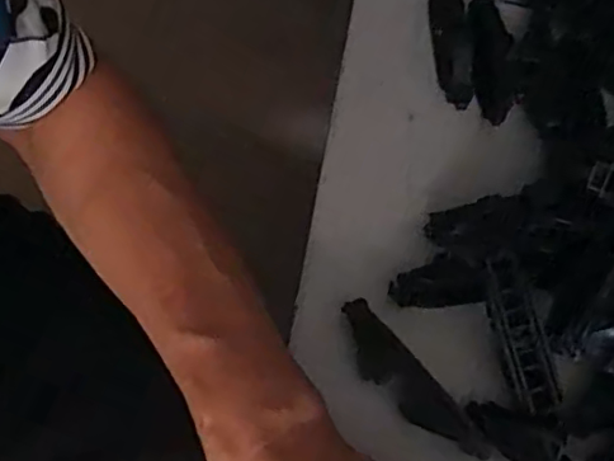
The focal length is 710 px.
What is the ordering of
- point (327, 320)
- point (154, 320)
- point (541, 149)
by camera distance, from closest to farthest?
point (154, 320)
point (327, 320)
point (541, 149)

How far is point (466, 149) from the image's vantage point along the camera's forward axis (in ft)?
1.173

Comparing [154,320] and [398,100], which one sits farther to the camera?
[398,100]

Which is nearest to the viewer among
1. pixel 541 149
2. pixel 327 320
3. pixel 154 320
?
pixel 154 320

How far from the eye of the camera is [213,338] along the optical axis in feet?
0.882

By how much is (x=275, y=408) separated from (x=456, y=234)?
125mm

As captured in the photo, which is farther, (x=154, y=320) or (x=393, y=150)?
(x=393, y=150)

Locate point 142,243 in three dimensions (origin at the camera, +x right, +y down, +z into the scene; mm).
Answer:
(-67, 5, 287)

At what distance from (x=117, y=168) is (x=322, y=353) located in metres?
0.119

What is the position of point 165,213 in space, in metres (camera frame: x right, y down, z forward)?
(-0.059, -0.007, 0.294)

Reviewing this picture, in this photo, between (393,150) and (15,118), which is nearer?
(15,118)

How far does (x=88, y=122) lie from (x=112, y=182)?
31 mm

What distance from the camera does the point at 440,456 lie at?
0.293m

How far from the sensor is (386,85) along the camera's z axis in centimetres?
37.4

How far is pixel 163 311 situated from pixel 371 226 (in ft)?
0.360

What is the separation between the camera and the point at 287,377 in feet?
0.879

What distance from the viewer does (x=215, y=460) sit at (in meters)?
0.251

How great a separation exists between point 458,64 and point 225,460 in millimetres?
237

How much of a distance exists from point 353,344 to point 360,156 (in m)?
0.098

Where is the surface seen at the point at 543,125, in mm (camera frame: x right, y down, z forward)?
(120, -53, 364)

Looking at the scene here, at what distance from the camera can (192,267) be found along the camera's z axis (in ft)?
0.937

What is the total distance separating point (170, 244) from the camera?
28.8cm

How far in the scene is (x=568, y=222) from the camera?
0.316m
